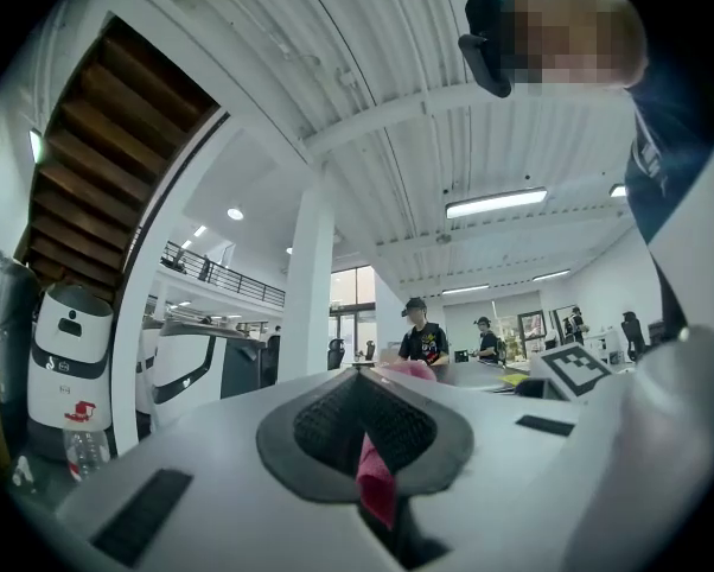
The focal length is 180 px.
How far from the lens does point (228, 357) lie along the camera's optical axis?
0.94 m

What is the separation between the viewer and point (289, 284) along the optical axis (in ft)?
4.00

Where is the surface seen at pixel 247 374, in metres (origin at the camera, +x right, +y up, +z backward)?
(-0.730, -0.597, -1.022)

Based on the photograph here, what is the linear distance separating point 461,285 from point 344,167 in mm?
4025

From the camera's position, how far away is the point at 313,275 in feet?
3.77

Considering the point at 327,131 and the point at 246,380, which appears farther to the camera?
the point at 327,131

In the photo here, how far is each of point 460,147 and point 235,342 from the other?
245.3 centimetres

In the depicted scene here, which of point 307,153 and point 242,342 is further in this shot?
point 307,153

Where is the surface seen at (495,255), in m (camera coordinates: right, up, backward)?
(2.927, 0.624, -3.232)

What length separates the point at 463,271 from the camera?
3.99 metres

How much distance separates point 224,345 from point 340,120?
6.138 feet

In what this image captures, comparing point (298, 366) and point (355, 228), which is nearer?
point (298, 366)

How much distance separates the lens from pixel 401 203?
81.68 inches

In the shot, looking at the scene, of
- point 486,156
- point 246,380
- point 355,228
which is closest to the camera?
point 246,380

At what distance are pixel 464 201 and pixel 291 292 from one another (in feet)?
6.03

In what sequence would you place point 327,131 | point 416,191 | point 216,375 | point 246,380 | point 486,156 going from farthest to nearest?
point 416,191 → point 486,156 → point 327,131 → point 246,380 → point 216,375

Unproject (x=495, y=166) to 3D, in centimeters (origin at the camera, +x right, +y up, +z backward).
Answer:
(147.9, 126.0, -140.9)

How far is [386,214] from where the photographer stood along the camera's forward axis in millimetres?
2261

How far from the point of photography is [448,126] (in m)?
1.12

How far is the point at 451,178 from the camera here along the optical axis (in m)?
1.65

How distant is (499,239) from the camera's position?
2.67m

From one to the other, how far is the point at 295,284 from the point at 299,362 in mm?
515

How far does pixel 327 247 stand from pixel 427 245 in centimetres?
184.2
